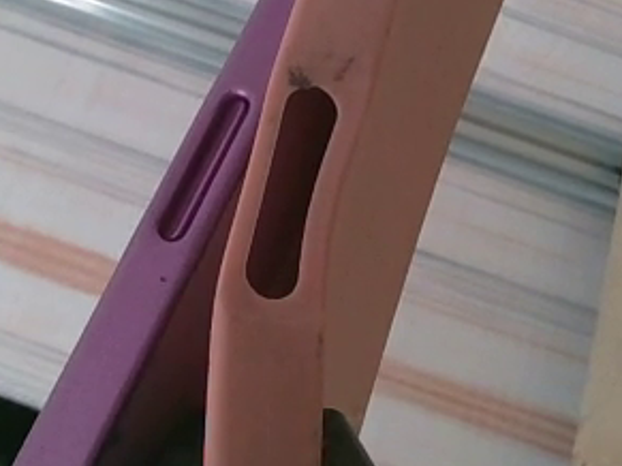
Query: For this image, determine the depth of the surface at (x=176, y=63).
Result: roughly 792 millimetres
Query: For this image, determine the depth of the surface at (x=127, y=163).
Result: roughly 759 millimetres
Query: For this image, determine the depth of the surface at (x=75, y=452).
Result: roughly 89 millimetres
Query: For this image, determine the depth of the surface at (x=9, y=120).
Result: roughly 753 millimetres
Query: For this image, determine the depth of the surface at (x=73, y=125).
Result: roughly 761 millimetres
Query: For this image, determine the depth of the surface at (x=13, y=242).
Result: roughly 725 millimetres
